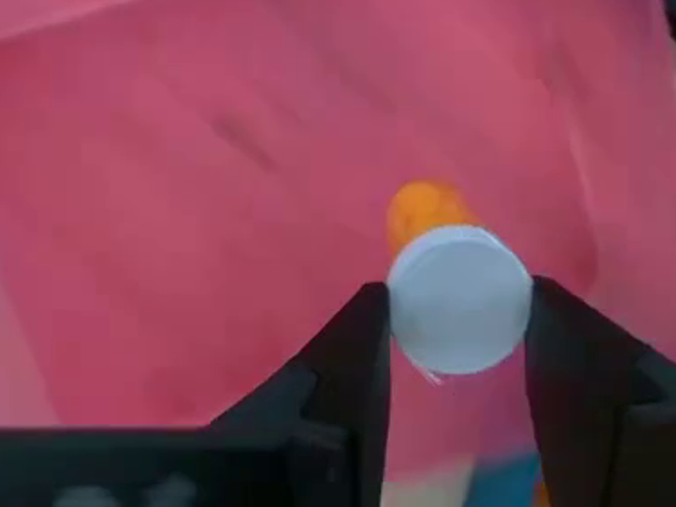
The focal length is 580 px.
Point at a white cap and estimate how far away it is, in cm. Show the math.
Location: (457, 295)
Endpoints: (459, 225), (459, 373)
Size in the image = 373 - 225 = 148 px
True size ≈ 2.7 cm
Depth = focal length · true size / size in the image = 580 · 2.7 / 148 = 10.6 cm
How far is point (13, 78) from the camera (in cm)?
22.3
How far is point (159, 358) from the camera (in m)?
0.24
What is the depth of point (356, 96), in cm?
23.3
